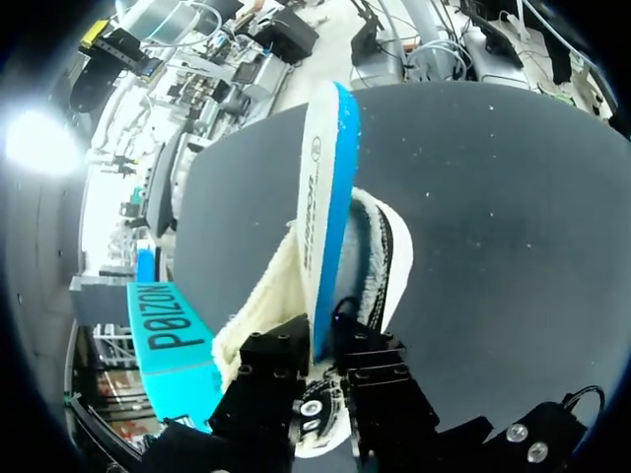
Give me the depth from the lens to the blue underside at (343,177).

7.8 cm

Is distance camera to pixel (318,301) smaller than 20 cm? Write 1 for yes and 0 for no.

1

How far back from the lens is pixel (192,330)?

30.3 cm

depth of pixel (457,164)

12.2 cm

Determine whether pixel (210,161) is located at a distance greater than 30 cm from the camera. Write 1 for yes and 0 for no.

1

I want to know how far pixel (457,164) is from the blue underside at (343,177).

10.7 cm

